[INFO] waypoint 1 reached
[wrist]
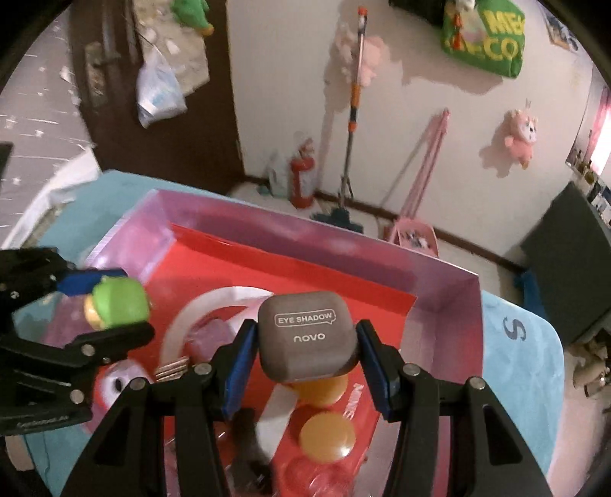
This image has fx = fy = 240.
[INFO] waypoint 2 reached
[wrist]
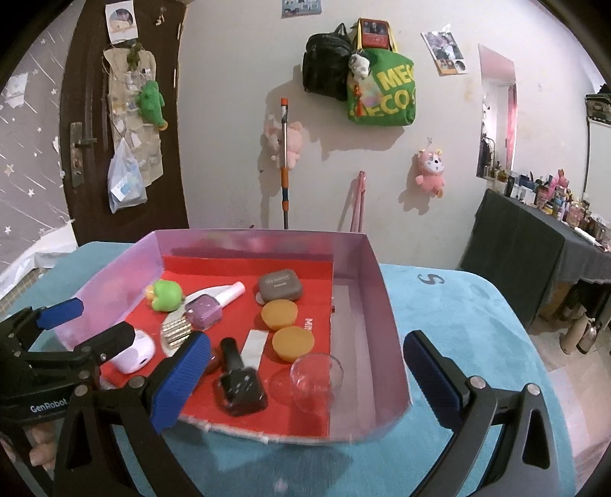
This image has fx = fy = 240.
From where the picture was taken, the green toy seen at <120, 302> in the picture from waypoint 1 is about 4.1 inches away.
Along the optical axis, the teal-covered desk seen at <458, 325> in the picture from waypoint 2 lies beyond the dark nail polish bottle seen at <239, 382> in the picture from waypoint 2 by 2.8 inches.
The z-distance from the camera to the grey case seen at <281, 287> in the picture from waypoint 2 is 10.4 inches.
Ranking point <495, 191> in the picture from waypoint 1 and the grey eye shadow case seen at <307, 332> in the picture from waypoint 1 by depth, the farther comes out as point <495, 191> in the picture from waypoint 1.
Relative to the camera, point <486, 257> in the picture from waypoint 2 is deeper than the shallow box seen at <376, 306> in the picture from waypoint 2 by 32.2 inches.
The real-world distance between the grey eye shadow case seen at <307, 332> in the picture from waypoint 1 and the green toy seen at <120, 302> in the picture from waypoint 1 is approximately 4.3 inches.
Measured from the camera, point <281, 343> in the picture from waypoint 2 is 7.8 inches away.
